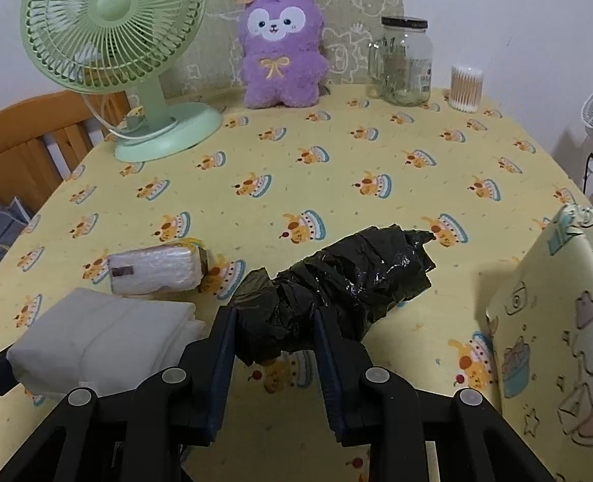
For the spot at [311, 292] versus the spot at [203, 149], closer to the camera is the spot at [311, 292].
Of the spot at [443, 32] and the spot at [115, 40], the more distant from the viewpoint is the spot at [443, 32].
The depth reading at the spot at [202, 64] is 50.3 centimeters.
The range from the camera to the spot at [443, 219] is 24.5 centimeters.
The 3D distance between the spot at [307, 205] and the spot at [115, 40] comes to 26.4 centimeters.
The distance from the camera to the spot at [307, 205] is 27.2 centimeters.
